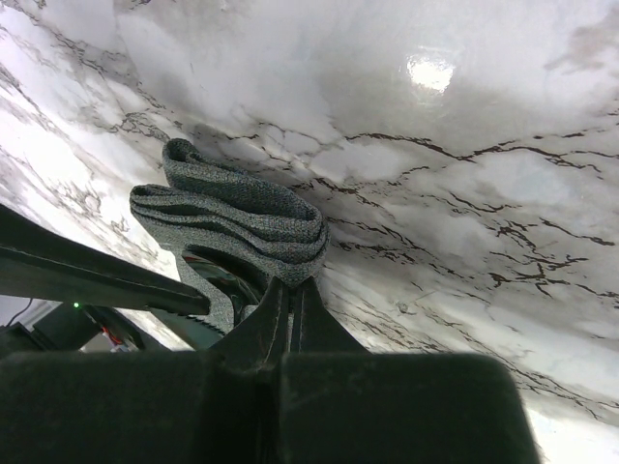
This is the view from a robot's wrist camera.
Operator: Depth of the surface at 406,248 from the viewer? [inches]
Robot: Approx. 5.1 inches.
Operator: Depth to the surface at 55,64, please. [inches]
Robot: Approx. 7.3 inches.
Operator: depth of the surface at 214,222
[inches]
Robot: Approx. 5.4 inches.
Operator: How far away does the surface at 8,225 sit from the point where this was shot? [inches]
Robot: Approx. 3.5 inches.
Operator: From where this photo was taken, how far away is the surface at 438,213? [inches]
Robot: Approx. 4.4 inches.
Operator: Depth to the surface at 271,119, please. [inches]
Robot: Approx. 5.0 inches.
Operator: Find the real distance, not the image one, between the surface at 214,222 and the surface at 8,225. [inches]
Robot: Approx. 2.4 inches.
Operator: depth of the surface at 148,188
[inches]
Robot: Approx. 6.0 inches.
